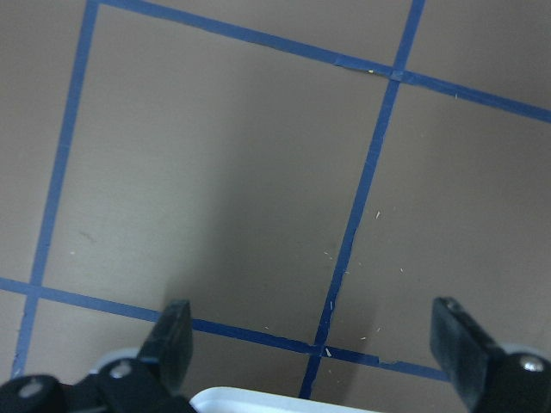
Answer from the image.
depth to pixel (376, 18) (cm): 32
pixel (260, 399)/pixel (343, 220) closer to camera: pixel (260, 399)
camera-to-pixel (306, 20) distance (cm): 31
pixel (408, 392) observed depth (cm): 35
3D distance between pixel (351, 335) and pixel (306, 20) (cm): 26
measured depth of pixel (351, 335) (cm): 34
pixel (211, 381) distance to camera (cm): 34
